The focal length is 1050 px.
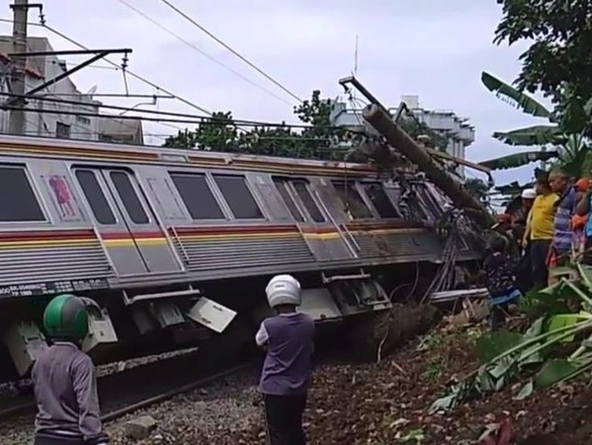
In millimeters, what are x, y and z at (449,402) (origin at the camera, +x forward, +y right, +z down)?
(7614, 1113, 1303)

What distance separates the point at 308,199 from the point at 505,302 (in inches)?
193

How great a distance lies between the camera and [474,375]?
759 centimetres

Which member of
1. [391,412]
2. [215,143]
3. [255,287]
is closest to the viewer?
[391,412]

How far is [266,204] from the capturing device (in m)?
14.0

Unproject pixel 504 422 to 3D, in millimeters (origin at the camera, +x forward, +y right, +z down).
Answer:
(6160, 1220, 1167)

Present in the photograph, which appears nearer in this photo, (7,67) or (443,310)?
(443,310)

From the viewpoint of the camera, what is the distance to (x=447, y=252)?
16751 mm

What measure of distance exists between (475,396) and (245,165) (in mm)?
7118

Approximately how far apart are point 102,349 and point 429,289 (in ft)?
22.0

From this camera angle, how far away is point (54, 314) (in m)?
5.23

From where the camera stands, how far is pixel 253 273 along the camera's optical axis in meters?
12.9

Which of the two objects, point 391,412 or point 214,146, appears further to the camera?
point 214,146

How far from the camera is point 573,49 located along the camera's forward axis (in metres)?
9.66

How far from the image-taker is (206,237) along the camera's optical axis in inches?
497

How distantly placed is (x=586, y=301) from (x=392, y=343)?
6454mm

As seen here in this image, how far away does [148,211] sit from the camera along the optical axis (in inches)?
474

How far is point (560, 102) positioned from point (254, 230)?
14.5 feet

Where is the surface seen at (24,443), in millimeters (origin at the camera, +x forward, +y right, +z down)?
(9461, -2431, 1978)

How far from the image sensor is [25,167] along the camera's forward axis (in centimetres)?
1102

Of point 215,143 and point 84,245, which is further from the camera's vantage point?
point 215,143

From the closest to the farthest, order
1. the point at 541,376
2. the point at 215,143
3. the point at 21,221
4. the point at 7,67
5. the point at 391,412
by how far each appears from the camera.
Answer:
the point at 541,376 < the point at 391,412 < the point at 21,221 < the point at 7,67 < the point at 215,143

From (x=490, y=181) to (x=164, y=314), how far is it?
23.2 ft
